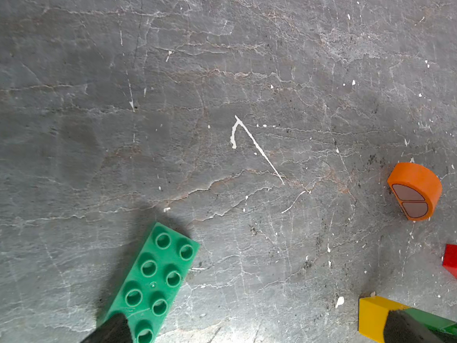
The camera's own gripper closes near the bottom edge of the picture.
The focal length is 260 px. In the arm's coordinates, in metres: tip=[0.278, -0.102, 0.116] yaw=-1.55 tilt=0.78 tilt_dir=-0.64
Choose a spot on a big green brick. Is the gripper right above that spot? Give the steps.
Big green brick: pixel (153, 283)
Going straight down, the gripper lands at: (182, 275)
Offset right in the image ~ -0.022 m
Offset up in the image ~ 0.001 m
Image right, in the arm's axes = (cos(yaw), sin(yaw)) = (cos(-1.55), sin(-1.55)) = (0.021, -1.000)
Image up, in the arm's axes = (-sin(yaw), cos(yaw)) = (1.000, 0.021)
Move = offset right * image right + offset up * image up = -0.022 * (0.021, -1.000) + 0.001 * (1.000, 0.021) = (0.001, 0.022) m
New position = tip + move = (0.278, -0.102) + (0.001, 0.022) = (0.279, -0.080) m
Distance to move = sqrt(0.001**2 + 0.022**2) = 0.022 m
Lined up (within 0.02 m)? 0.022 >= 0.02, so no
